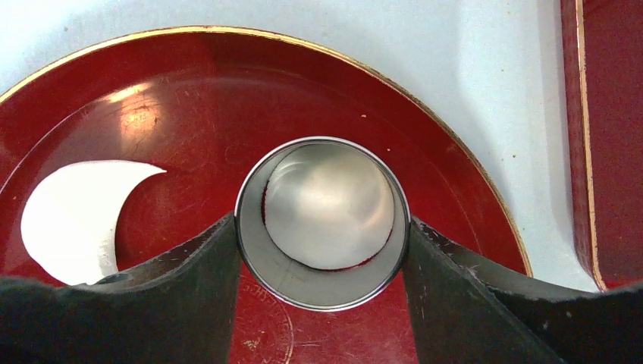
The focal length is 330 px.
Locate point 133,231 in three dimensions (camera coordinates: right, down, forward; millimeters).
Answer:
(-99, 25, 169)

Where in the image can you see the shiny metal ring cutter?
[321, 292]

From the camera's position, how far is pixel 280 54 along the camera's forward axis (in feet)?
0.479

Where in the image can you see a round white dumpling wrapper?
[327,203]

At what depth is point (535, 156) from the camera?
16.6 cm

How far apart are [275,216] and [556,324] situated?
11.3cm

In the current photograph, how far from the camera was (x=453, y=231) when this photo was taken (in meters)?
0.166

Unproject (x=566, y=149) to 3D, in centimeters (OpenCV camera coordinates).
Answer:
(12.4, -1.7, 16.5)

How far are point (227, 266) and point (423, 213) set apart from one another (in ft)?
0.327

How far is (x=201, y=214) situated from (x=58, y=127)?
84mm

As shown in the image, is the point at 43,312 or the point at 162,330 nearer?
the point at 43,312

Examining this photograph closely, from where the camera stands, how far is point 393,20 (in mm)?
163

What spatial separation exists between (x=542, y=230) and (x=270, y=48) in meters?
0.163

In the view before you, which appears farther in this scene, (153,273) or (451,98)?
(451,98)

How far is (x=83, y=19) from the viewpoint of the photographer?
166mm

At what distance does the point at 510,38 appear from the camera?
0.162m

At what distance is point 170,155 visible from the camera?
167 millimetres

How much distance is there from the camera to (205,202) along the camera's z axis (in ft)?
0.552

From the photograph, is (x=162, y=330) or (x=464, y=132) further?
(x=464, y=132)
